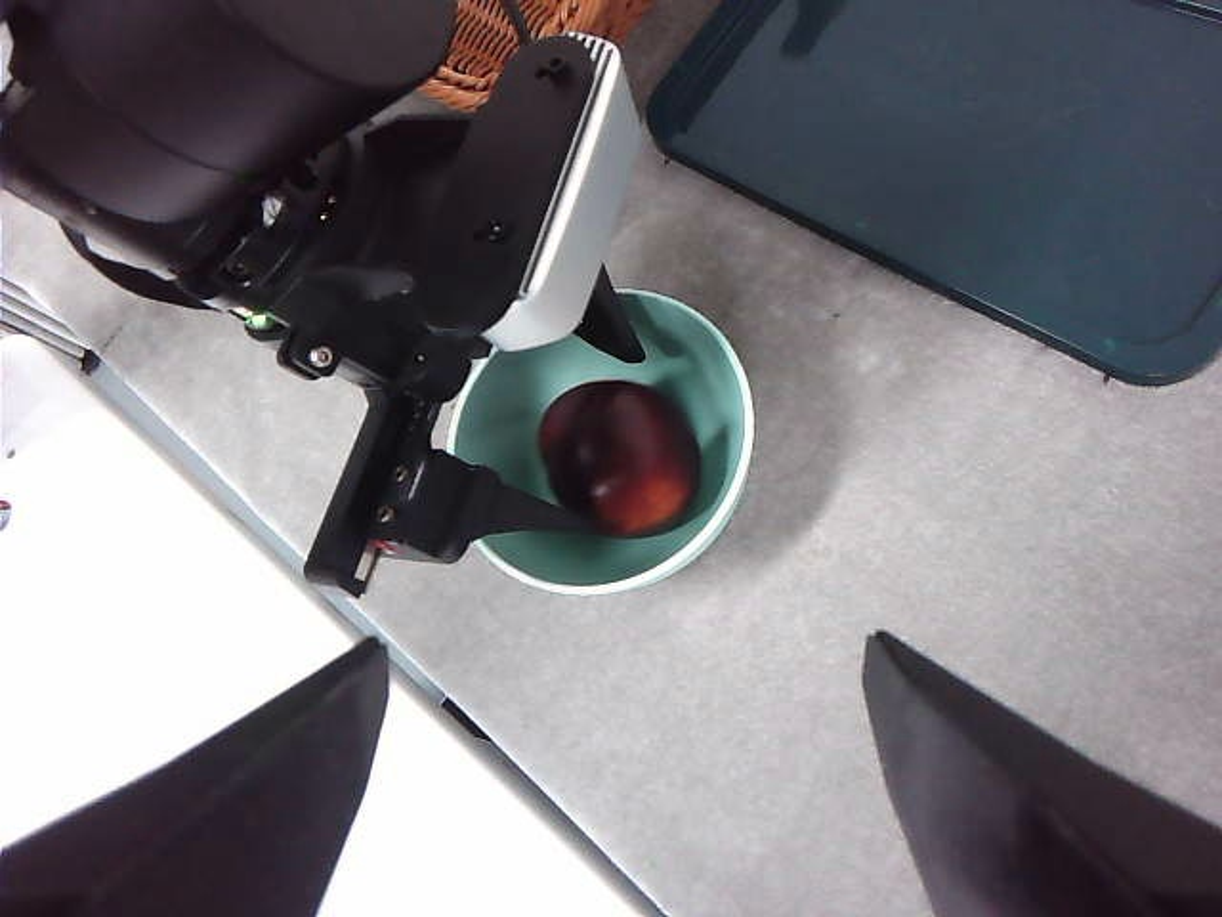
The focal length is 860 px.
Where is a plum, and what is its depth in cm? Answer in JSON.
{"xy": [621, 461], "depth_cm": 30.0}
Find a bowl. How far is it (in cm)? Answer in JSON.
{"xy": [707, 383], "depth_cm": 33.9}
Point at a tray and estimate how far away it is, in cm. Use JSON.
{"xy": [955, 134], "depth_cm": 36.8}
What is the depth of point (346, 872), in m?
0.351
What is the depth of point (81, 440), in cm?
47.3
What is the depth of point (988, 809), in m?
0.088
